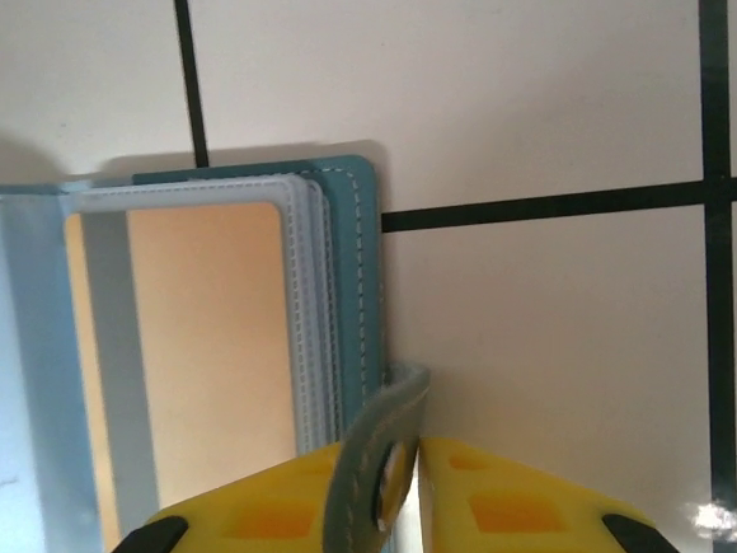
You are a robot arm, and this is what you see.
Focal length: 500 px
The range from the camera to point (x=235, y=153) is 4.3in.
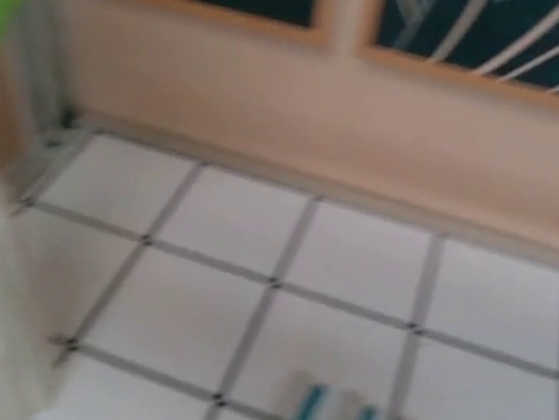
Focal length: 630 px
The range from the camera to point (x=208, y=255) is 17.6in.
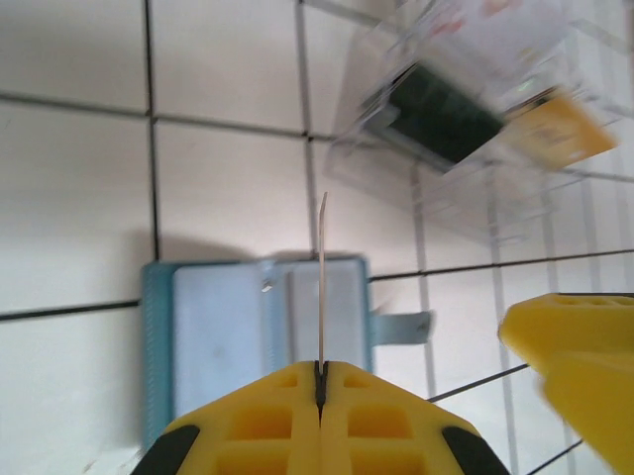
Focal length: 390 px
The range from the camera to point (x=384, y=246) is 11.6in.
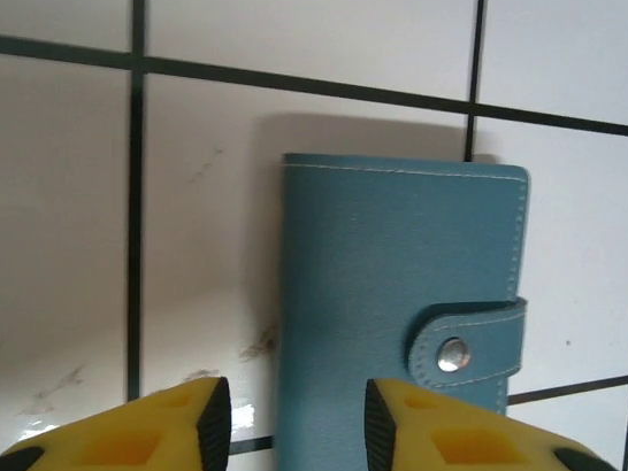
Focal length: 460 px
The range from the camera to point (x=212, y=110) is 4.4in.
